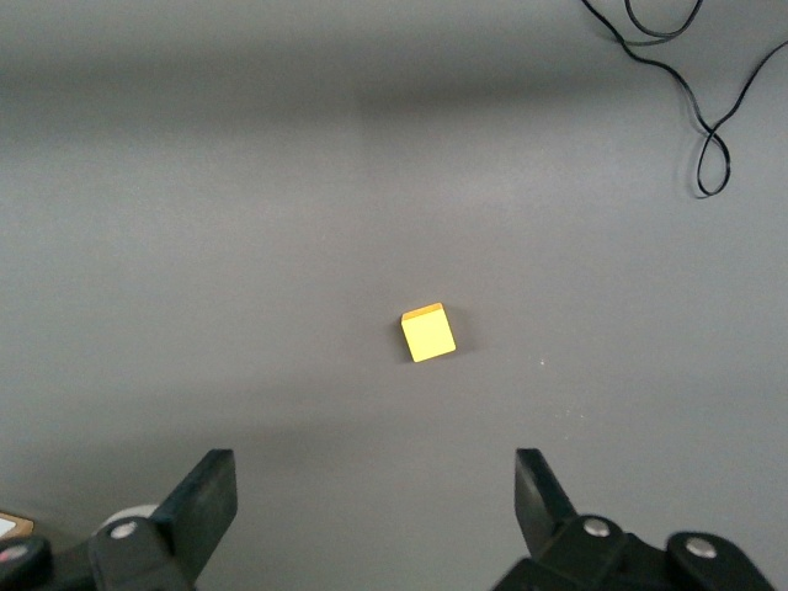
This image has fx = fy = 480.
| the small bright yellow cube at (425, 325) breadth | 5.0 centimeters |
